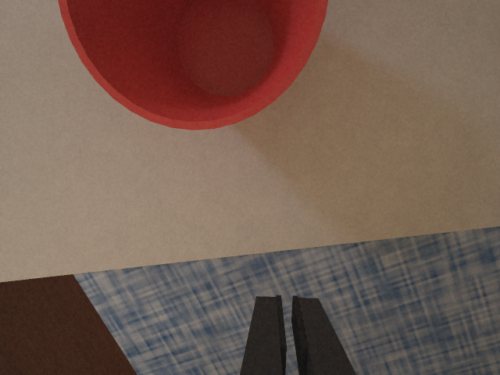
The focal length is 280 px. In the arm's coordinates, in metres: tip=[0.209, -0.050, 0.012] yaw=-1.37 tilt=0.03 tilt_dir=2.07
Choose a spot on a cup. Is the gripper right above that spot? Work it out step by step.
Cup: pixel (194, 54)
Going straight down, the gripper lands at: (278, 215)
Offset right in the image ≈ -0.054 m
Offset up in the image ≈ 0.104 m
Image right, in the arm's axes = (cos(yaw), sin(yaw)) = (cos(-1.37), sin(-1.37)) = (0.199, -0.980)
Image up, in the arm's axes = (-sin(yaw), cos(yaw)) = (0.980, 0.199)
Move = offset right × image right + offset up × image up = -0.054 × (0.199, -0.980) + 0.104 × (0.980, 0.199) = (0.091, 0.074) m
New position = tip + move = (0.209, -0.050) + (0.091, 0.074) = (0.300, 0.024) m
Distance to move = √(0.091² + 0.074²) = 0.117 m
Lined up (within 0.02 m)? 0.117 ≥ 0.02, so no
